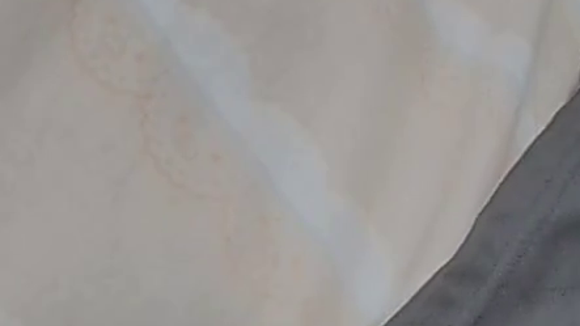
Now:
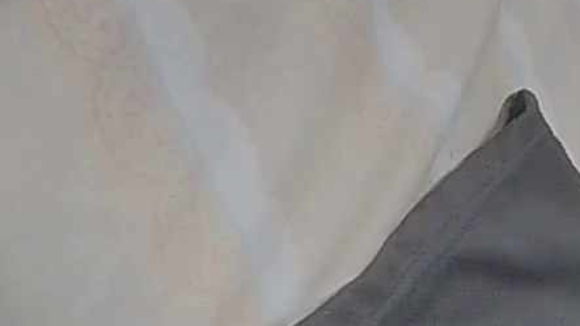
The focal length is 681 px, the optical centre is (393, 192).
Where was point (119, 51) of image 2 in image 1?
[160, 79]
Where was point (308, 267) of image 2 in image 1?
[398, 259]
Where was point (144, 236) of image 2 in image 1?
[216, 256]
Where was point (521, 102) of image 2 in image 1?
out of view
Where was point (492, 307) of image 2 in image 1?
out of view
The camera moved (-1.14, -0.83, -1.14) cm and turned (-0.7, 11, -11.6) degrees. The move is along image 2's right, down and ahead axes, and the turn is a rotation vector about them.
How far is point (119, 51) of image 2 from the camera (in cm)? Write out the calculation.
Match in image 1: (160, 79)
Lens distortion: too large to triangulate
Depth by eye ≈ 14.7 cm
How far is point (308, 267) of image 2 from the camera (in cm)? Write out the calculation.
Match in image 1: (398, 259)
Lens distortion: small
With the camera's turn undone = (398, 259) rotated by (0.7, -11, 11.6) degrees = (254, 238)
Shift in x = 254 - 308 = -54 px
Pixels from centre = 254 - 393 = -139 px
Depth = (focal length * move right - pixels from centre * move ahead) / shift = (681 * (-1.14) - (-139) * (-1.14)) / (-54) = (-776.34 - 158.46) / (-54) = -934.8 / (-54) = 17.3 cm
